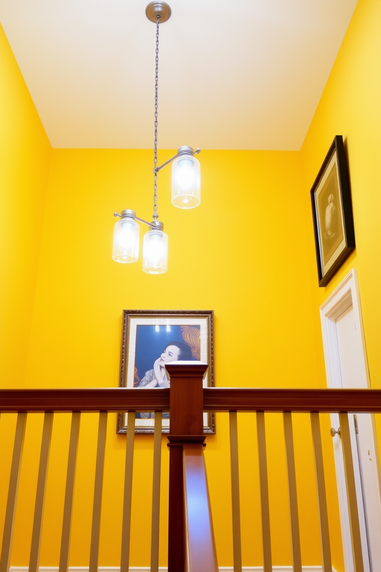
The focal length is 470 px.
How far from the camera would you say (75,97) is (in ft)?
12.1

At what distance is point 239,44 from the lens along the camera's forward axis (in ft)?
10.6

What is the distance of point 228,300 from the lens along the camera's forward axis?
3.78 metres

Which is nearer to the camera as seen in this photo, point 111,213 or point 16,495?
point 16,495

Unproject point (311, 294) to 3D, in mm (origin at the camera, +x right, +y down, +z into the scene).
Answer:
(969, 69, 3791)

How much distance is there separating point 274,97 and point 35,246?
7.32 ft

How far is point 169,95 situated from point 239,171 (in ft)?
3.01

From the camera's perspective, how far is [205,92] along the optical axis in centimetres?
363

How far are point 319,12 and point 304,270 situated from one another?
1.83 metres

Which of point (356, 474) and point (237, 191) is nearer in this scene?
point (356, 474)

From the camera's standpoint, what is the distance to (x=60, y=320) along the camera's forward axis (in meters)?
3.73

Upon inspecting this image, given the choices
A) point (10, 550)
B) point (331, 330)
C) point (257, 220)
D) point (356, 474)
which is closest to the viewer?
point (10, 550)

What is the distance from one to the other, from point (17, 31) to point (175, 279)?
2.05 meters

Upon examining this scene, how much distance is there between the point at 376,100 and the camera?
2510mm

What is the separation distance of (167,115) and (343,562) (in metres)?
3.43

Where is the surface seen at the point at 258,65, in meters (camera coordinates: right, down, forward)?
(0.49, -1.58, 3.40)

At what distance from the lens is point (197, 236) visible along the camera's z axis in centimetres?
396

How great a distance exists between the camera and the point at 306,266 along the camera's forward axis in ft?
12.8

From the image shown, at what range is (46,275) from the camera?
3.86 meters

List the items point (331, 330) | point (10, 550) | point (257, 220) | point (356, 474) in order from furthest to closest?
point (257, 220) → point (331, 330) → point (356, 474) → point (10, 550)

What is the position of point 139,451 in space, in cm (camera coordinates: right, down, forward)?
(-37, 119, 340)

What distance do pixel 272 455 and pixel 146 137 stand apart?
2770 millimetres
